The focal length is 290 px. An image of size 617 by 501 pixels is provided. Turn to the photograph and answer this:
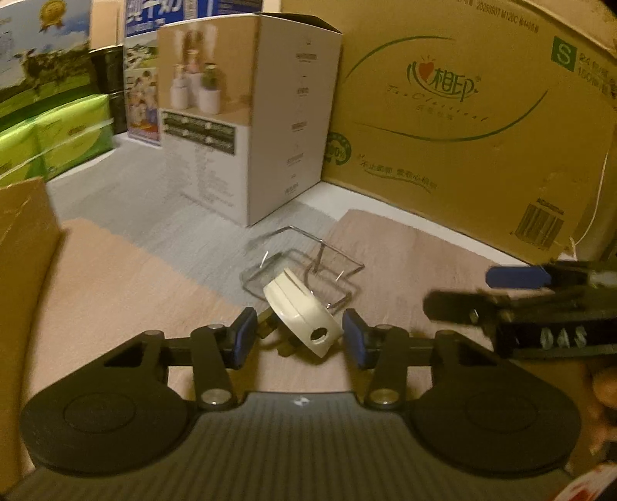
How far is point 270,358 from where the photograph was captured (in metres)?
0.159

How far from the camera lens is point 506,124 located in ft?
0.682

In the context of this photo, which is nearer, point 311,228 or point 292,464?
point 292,464

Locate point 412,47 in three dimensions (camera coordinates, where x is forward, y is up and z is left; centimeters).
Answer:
(21.5, 19.0, -10.8)

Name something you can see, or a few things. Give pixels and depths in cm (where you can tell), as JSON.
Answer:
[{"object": "bent wire stand", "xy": [309, 262]}, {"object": "cream plastic plug adapter", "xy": [303, 314], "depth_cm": 13.4}, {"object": "large brown carton", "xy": [463, 108], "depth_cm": 22.4}, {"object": "white product box", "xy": [251, 127], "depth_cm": 20.0}]

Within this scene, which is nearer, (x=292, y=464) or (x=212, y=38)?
(x=292, y=464)

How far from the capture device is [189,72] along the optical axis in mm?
198

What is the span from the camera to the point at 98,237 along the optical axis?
21.8 centimetres

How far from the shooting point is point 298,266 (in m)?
0.224

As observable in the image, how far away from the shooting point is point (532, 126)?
19.3 cm

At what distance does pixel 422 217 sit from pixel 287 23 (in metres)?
0.245

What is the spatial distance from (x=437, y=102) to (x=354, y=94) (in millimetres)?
88

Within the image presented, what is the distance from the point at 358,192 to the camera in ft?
1.105

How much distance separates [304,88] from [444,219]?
205 mm

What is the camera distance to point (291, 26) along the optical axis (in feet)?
0.573

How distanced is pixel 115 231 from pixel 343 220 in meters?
0.221

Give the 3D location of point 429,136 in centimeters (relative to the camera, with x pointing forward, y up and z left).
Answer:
(25.8, 11.0, -13.1)

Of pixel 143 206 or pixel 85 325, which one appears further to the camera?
pixel 143 206
